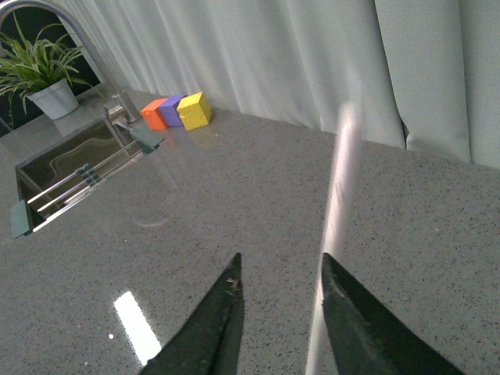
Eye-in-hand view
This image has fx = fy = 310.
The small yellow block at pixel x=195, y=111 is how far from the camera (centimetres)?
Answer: 70.2
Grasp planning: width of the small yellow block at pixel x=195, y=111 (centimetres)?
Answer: 7.3
